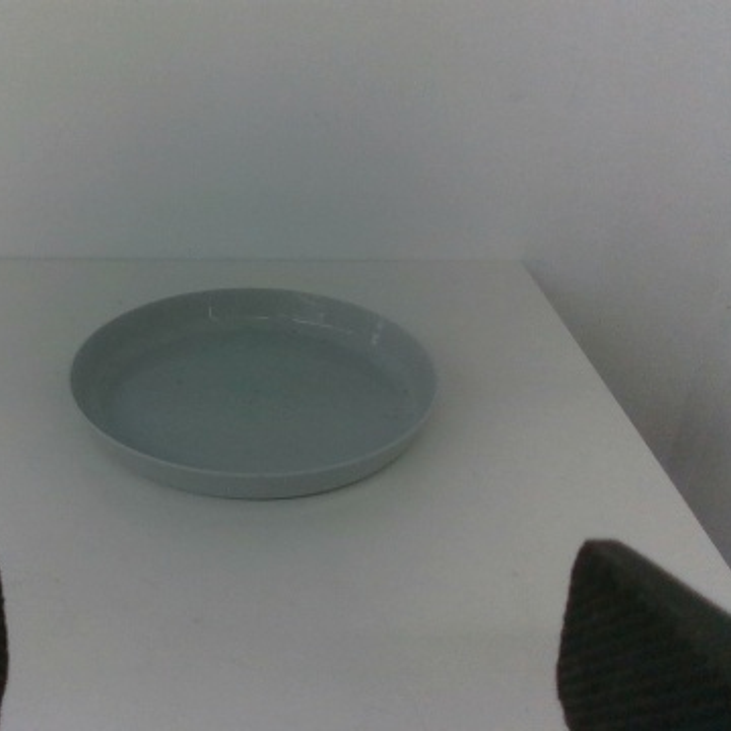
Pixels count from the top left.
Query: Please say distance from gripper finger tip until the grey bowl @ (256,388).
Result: 0.367 m
